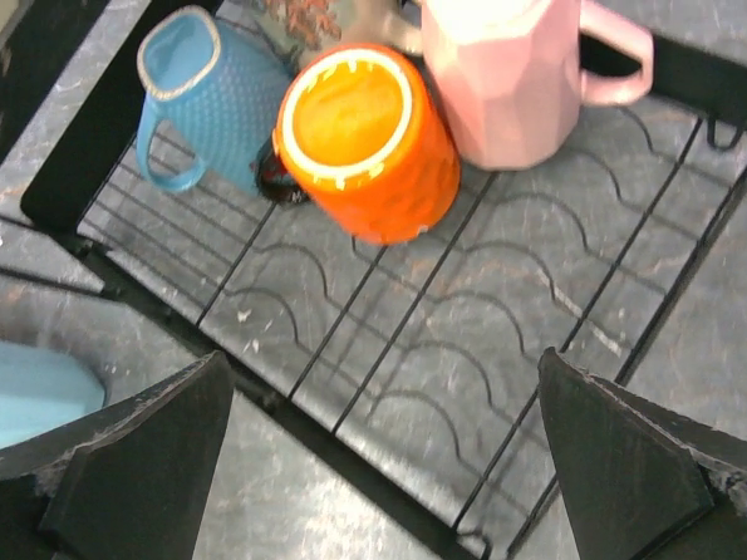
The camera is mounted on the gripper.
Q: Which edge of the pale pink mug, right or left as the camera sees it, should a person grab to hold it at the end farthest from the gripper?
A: right
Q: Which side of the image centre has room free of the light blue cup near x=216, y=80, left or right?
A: right
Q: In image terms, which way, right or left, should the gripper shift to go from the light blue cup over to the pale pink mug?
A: right
